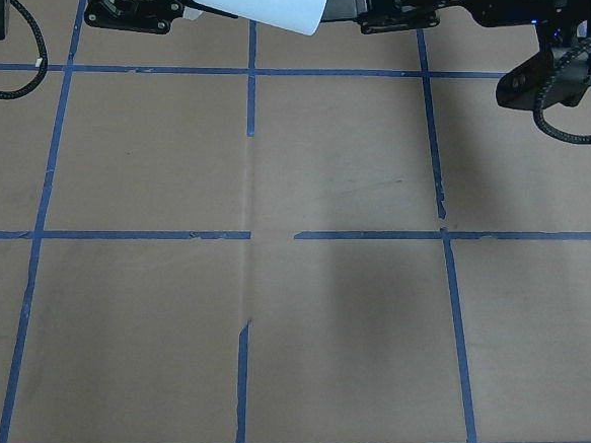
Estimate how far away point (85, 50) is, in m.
0.977
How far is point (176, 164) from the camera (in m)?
0.898
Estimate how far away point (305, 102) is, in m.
0.946
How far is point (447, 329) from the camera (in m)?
0.807
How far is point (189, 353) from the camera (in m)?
0.778
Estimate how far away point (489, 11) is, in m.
0.457
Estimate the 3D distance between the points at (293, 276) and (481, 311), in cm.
22.1
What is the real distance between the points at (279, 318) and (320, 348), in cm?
5.7
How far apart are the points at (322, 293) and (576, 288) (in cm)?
30.2
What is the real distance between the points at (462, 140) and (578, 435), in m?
0.371
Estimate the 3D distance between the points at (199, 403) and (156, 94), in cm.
39.8
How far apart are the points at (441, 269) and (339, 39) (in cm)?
35.5
